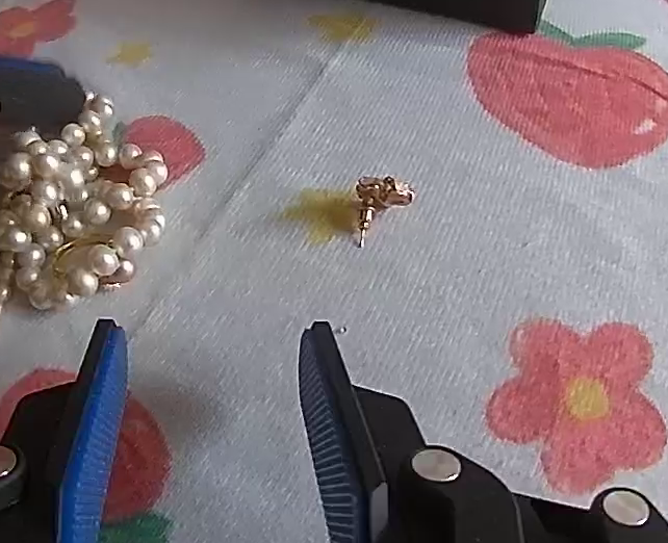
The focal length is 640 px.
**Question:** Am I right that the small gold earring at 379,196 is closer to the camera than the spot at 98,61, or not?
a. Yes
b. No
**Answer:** a

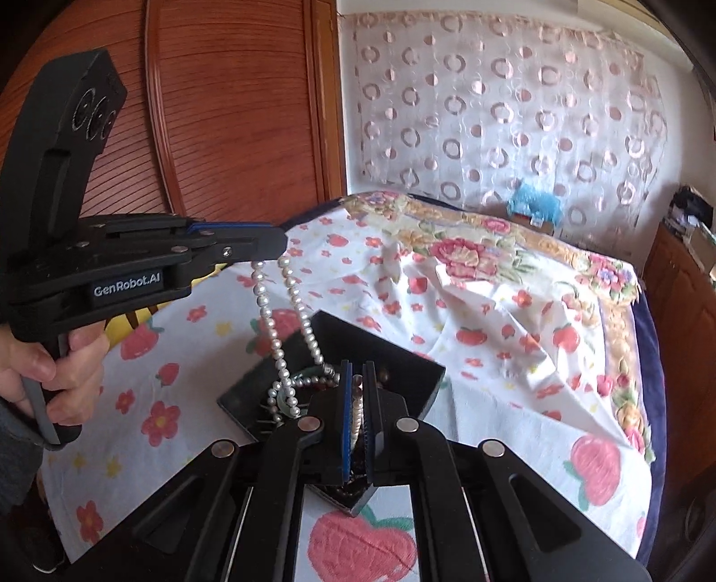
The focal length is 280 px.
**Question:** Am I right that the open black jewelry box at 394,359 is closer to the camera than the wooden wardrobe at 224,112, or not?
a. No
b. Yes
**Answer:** b

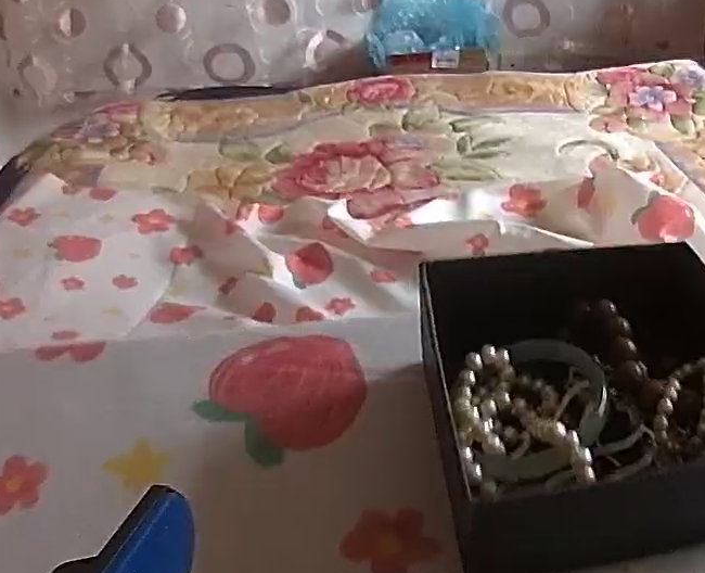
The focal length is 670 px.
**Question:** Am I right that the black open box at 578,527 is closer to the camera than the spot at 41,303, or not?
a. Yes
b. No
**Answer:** a

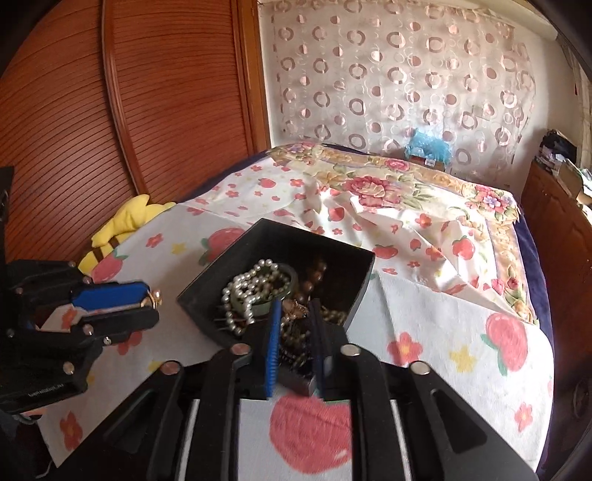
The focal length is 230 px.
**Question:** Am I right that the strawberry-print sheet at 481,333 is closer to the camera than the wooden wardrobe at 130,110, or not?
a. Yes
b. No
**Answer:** a

